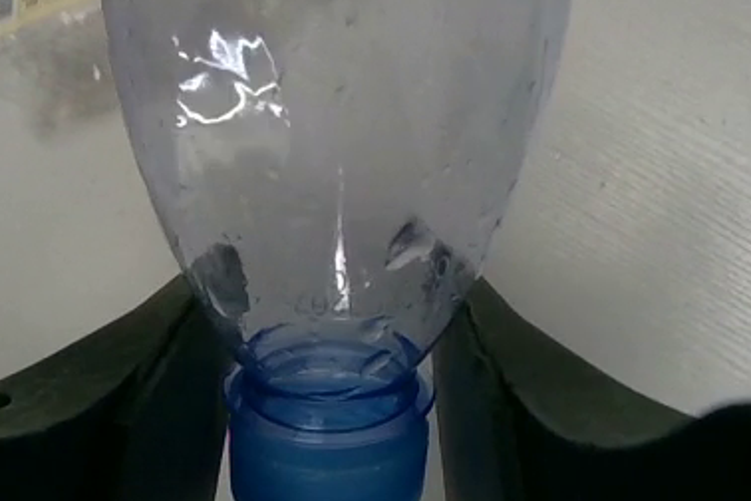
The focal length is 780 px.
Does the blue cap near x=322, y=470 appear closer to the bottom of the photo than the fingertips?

Yes.

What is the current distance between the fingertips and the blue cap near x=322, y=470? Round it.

5cm.

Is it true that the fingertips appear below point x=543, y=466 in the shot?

No.

